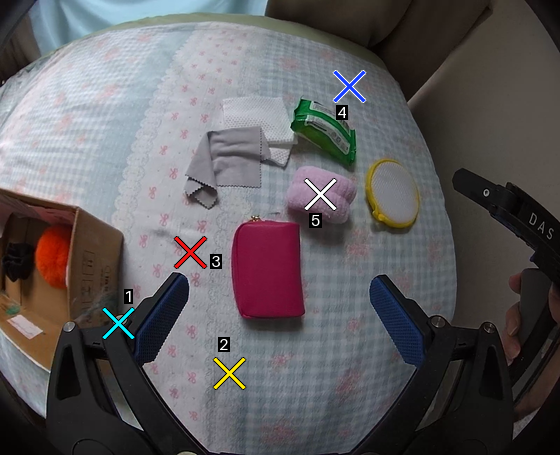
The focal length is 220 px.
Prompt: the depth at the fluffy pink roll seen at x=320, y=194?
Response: 0.225 metres

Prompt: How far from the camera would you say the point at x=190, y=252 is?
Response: 0.226 metres

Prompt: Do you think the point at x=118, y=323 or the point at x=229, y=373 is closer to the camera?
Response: The point at x=118, y=323

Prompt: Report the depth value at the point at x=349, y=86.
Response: 0.368 metres

